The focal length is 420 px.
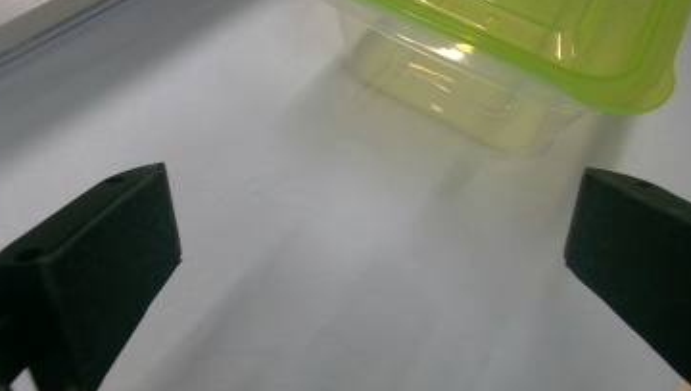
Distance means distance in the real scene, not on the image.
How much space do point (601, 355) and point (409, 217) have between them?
7.0cm

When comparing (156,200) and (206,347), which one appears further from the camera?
(206,347)

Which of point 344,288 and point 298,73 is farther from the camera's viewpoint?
point 298,73

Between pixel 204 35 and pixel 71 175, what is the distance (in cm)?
7.9

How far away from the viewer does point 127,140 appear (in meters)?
0.151

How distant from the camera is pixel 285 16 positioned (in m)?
0.186

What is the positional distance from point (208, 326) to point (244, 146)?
0.064 meters

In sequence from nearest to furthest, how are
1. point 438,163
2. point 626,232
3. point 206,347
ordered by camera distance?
point 626,232 < point 206,347 < point 438,163

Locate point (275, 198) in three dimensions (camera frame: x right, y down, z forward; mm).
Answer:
(-24, 1, 143)

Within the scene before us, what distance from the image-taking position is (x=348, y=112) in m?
0.162

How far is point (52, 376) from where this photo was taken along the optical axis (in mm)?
63

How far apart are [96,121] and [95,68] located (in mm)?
28

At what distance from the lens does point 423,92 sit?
0.169 metres

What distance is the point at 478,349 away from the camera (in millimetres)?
122

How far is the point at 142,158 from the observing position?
0.148m

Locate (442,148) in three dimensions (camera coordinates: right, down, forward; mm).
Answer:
(36, -18, 156)

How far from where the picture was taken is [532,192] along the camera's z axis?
149 millimetres

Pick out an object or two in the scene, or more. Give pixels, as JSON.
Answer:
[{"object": "container", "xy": [513, 46]}]
